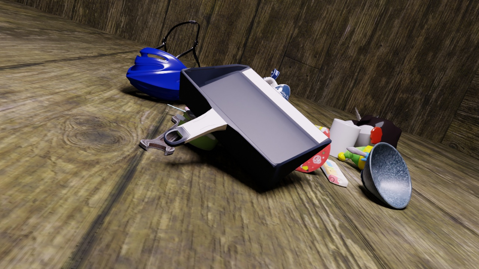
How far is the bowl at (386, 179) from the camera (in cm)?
71.2
